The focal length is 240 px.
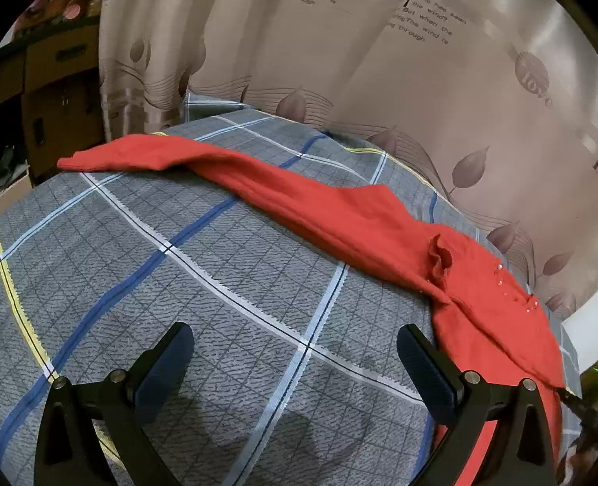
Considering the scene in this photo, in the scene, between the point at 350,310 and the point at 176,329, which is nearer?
the point at 176,329

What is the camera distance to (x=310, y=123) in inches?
15.58

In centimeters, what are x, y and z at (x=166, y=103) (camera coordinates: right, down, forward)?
(-28.0, -30.2, 39.6)

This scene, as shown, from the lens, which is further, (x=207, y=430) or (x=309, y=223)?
(x=309, y=223)

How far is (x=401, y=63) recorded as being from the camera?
0.259m

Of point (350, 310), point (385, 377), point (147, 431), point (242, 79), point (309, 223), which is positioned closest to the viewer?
point (147, 431)

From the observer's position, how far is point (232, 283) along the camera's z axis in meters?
0.141

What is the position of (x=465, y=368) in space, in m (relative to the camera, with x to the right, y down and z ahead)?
(0.137, 0.100, 0.142)

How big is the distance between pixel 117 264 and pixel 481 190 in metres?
0.489

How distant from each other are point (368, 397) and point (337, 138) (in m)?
0.383

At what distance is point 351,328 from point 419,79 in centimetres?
35.4

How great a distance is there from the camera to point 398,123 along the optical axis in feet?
1.079

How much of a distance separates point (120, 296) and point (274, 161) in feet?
0.704

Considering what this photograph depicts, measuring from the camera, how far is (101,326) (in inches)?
3.52

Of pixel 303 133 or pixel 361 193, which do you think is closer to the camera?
pixel 361 193

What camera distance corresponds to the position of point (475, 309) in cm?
19.2

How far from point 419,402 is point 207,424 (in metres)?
0.131

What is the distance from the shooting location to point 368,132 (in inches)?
14.15

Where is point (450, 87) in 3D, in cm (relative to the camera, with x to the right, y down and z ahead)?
(22.6, -23.4, 25.2)

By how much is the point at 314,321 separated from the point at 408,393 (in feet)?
0.270

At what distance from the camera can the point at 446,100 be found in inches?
10.56

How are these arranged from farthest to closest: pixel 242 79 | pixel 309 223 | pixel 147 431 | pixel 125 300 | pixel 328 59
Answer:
1. pixel 242 79
2. pixel 328 59
3. pixel 309 223
4. pixel 125 300
5. pixel 147 431

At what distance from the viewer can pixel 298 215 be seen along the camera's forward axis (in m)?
0.179
